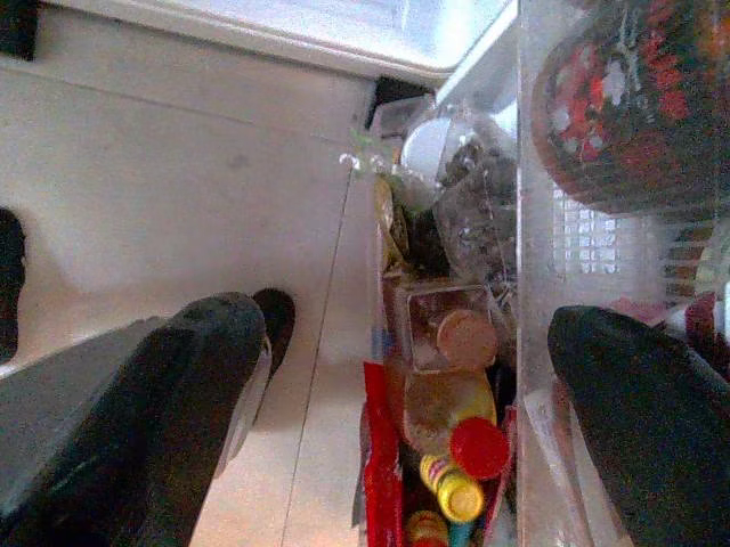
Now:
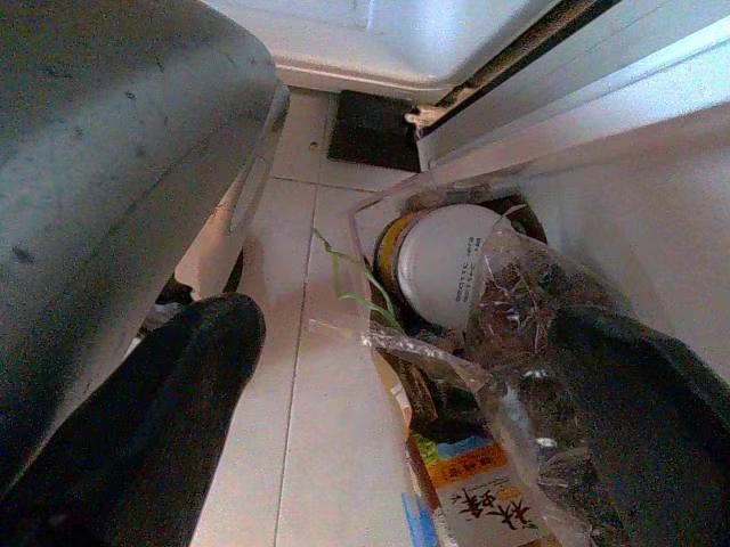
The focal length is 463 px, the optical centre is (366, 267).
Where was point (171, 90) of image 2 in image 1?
out of view
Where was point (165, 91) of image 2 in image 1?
out of view
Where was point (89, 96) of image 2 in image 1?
out of view
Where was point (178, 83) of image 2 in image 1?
out of view
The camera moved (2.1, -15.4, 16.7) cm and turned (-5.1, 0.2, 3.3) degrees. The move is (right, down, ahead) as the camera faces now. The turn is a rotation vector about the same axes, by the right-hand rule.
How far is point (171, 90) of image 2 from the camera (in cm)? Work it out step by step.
Match in image 1: out of view, so can't triangulate
Depth ≈ 10.0 cm
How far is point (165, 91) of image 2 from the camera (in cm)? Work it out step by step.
Match in image 1: out of view, so can't triangulate
Depth ≈ 9.8 cm
